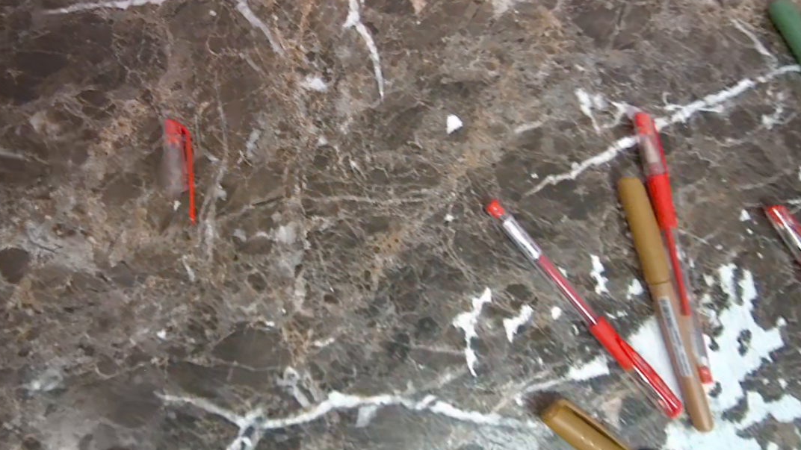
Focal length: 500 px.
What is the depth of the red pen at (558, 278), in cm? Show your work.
Real span: about 14.8 cm
Endpoints: (490, 201), (678, 415)
Apparent span = sqrt((678 - 490)^2 + (415 - 201)^2) = 285 px
Distance from the camera = focal length * real span / apparent span = 500 * 14.8 / 285 = 26.0 cm
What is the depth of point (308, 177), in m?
0.28
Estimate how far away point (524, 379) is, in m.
0.28
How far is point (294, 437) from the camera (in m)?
0.26
